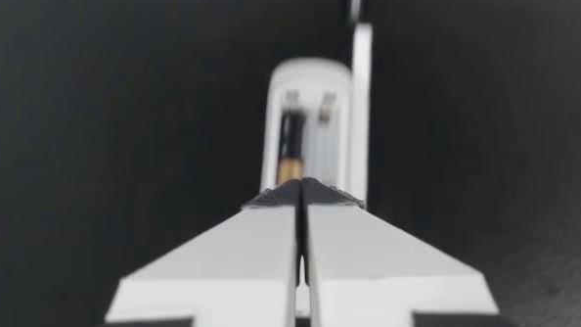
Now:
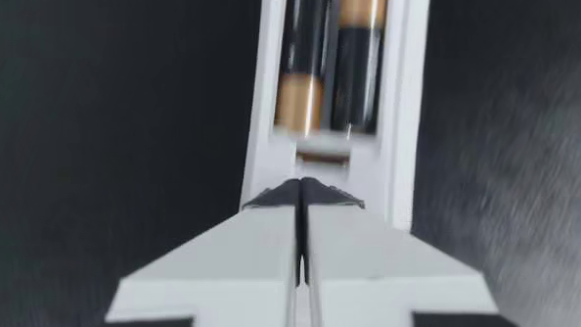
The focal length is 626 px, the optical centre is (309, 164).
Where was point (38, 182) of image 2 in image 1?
[126, 241]
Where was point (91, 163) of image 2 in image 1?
[160, 228]
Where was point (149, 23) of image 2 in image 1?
[197, 146]
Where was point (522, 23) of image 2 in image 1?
[424, 138]
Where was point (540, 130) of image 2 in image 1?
[440, 199]
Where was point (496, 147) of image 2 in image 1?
[413, 209]
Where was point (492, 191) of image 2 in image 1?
[413, 235]
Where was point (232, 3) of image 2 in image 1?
[248, 133]
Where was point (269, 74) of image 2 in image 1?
[271, 163]
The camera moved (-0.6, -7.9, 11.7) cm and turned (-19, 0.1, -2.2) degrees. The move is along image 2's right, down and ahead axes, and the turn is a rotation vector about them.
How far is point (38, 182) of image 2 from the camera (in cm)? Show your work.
Same point in image 1: (126, 241)
Lens distortion: small
Corrected for the turn = (126, 241) rotated by (19, -0.1, 2.2) degrees = (123, 24)
Parallax in y = 24 − 182 = -158 px
Pixels from centre = 24 − 164 = -140 px
Depth = (focal length × move down − pixels from centre × move ahead) / parallax = (626 × (-7.9) − (-140) × 11.7) / (-158) = (-4945.4 − (-1638)) / (-158) = -3307.4 / (-158) = 20.9 cm
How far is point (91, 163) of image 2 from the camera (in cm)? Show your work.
Same point in image 1: (160, 228)
Lens distortion: small
Corrected for the turn = (160, 228) rotated by (19, -0.1, 2.2) degrees = (157, 12)
Parallax in y = 12 − 163 = -151 px
Pixels from centre = 12 − 164 = -152 px
Depth = (focal length × move down − pixels from centre × move ahead) / parallax = (626 × (-7.9) − (-152) × 11.7) / (-151) = (-4945.4 − (-1778.4)) / (-151) = -3167 / (-151) = 21.0 cm
